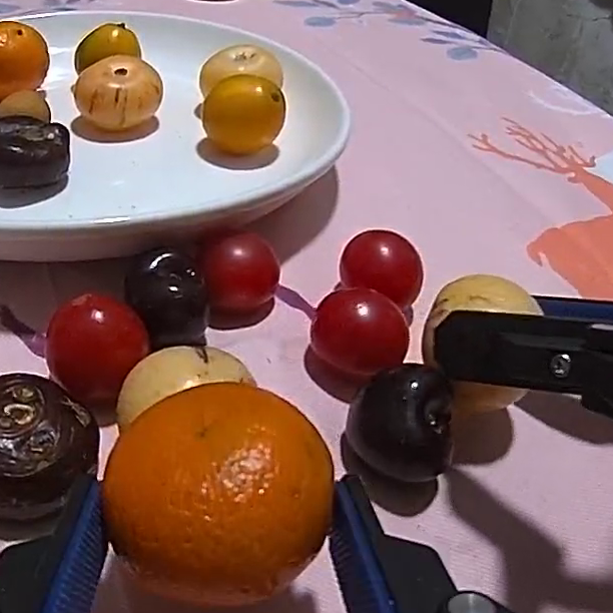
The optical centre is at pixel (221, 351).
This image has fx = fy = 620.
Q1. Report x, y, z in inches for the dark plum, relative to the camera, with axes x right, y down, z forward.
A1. (1.9, 0.9, 6.1)

